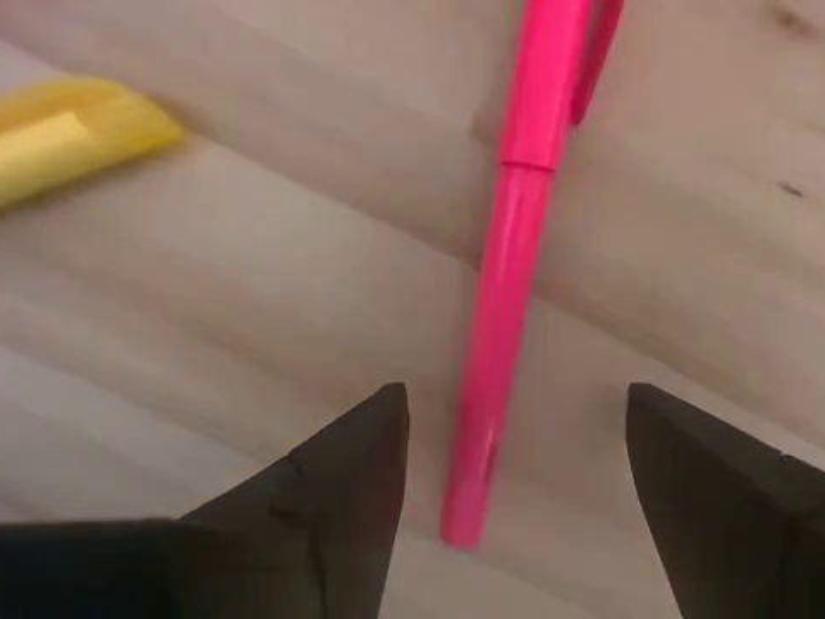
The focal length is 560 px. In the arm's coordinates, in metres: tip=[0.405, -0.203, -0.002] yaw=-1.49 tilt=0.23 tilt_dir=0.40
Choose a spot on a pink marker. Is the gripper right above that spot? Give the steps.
Pink marker: at (511, 258)
Going straight down, the gripper lands at: (519, 400)
Offset right in the image ≈ -0.002 m
Offset up in the image ≈ 0.029 m
Image right, in the arm's axes = (cos(yaw), sin(yaw)) = (cos(-1.49), sin(-1.49)) = (0.081, -0.997)
Image up, in the arm's axes = (-sin(yaw), cos(yaw)) = (0.997, 0.081)
Move = offset right × image right + offset up × image up = -0.002 × (0.081, -0.997) + 0.029 × (0.997, 0.081) = (0.029, 0.004) m
Goal = tip + move = (0.405, -0.203) + (0.029, 0.004) = (0.434, -0.199) m
Distance to move = √(0.029² + 0.004²) = 0.029 m
Lined up (within 0.02 m)? 0.029 ≥ 0.02, so no
